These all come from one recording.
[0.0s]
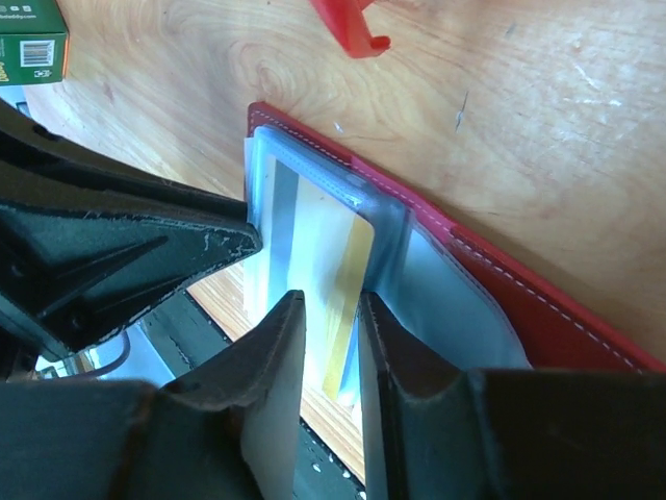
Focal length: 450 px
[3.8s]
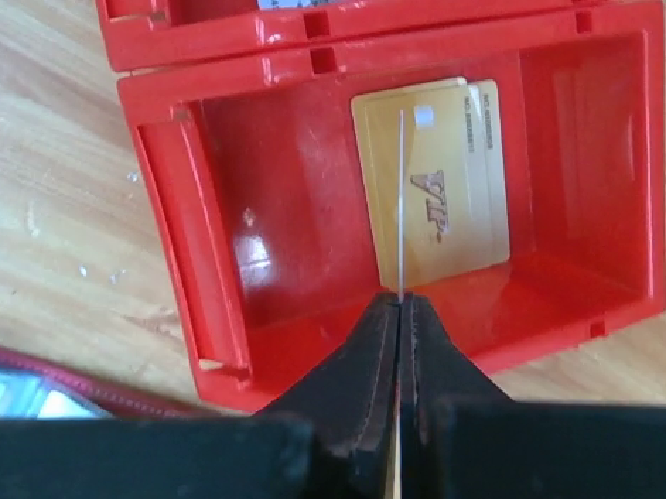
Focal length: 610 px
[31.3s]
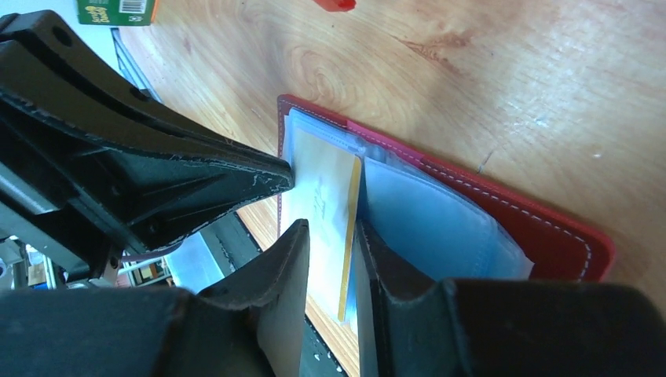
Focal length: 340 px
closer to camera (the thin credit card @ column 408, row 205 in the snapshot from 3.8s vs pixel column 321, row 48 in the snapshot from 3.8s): Pixel column 321, row 48 in the snapshot from 3.8s.
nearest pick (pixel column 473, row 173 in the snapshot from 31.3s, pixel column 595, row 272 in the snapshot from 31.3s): Pixel column 595, row 272 in the snapshot from 31.3s.
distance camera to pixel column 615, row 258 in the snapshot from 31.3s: 82 mm.
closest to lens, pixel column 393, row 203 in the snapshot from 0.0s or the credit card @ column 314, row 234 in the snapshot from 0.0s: Pixel column 393, row 203 in the snapshot from 0.0s.
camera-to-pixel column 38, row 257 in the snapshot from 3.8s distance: 236 mm.
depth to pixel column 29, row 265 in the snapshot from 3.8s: 236 mm.
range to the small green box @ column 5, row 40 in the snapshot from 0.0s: 314 mm.
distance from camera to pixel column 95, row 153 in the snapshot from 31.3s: 136 mm.
